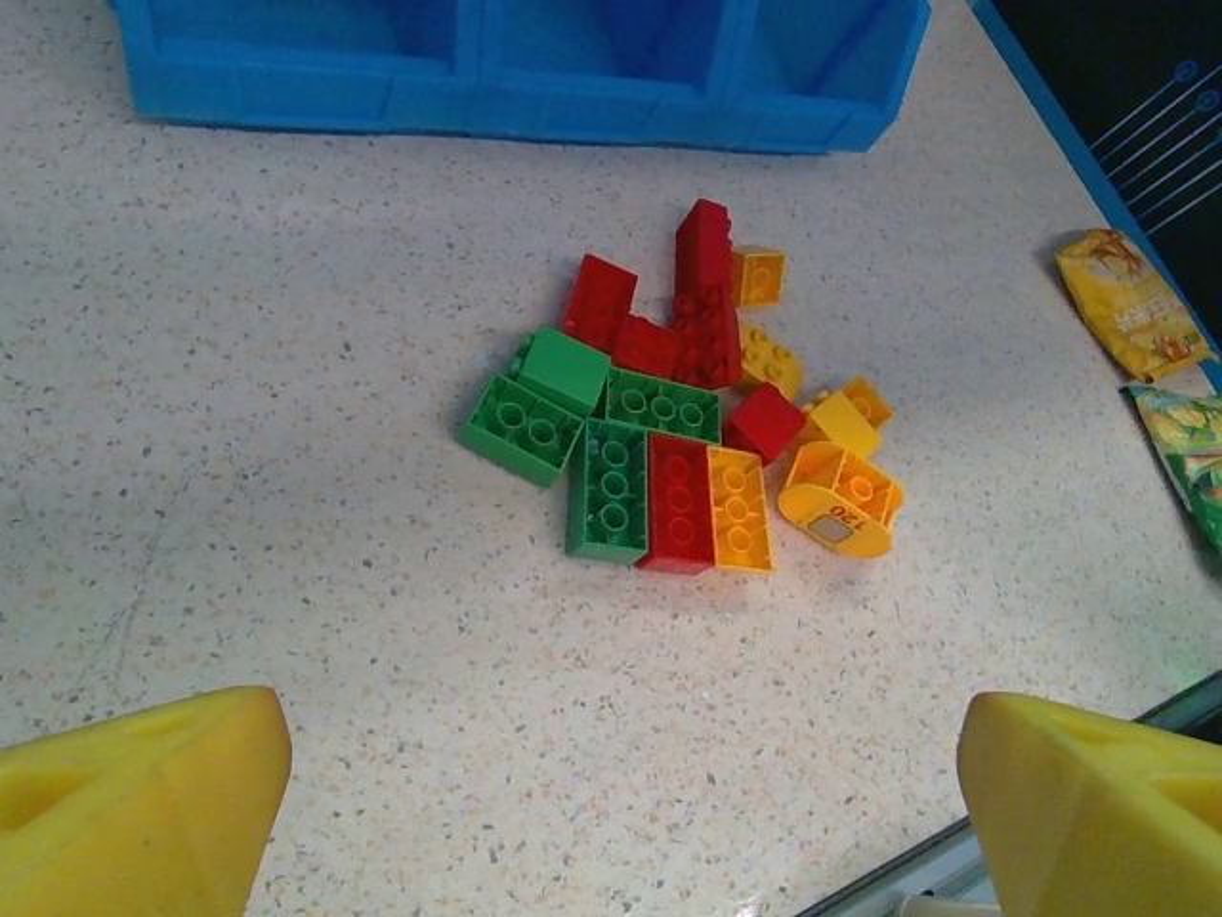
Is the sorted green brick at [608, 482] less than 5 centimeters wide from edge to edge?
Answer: yes
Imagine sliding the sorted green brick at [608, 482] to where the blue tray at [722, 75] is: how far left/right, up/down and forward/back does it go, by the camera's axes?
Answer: right 6.6 centimeters; up 23.4 centimeters; forward 8.2 centimeters
